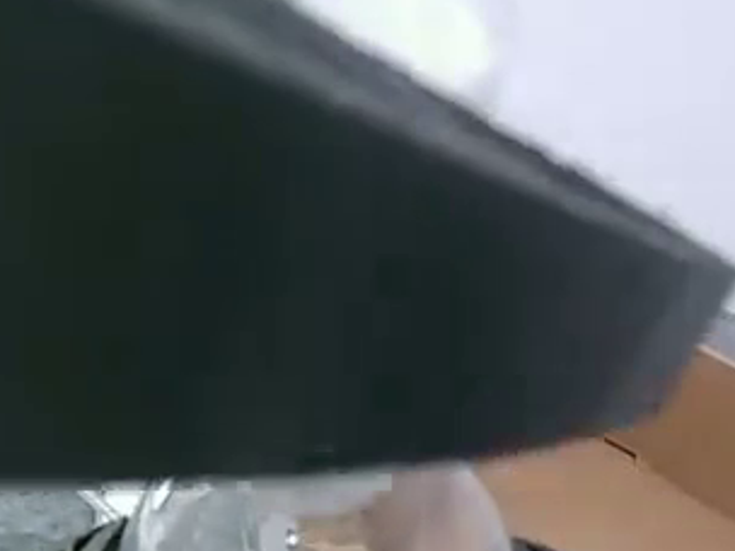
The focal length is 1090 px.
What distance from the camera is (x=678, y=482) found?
379mm

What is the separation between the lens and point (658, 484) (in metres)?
0.380

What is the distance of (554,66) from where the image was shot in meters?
0.496

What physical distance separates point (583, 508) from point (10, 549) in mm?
183

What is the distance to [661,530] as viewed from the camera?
14.25 inches

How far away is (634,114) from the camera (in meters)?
0.487

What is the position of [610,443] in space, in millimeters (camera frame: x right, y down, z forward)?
(88, 61, 390)

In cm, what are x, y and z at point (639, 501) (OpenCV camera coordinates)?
(9.3, 7.8, 37.1)

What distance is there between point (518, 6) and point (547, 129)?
0.057 metres

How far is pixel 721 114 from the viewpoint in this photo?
0.469 metres

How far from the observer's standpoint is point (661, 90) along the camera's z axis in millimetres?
478

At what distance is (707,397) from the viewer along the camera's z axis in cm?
36.1

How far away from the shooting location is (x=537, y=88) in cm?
50.4

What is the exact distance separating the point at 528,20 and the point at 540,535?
0.808 ft

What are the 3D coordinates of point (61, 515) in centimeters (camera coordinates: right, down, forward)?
(-8.7, 6.8, 30.6)
